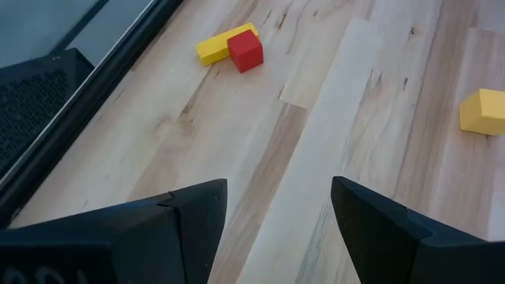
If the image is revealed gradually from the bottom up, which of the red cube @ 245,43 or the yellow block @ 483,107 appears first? the yellow block
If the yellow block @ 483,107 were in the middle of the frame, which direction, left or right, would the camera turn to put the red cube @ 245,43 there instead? left
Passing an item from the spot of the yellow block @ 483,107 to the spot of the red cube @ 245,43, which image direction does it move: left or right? left
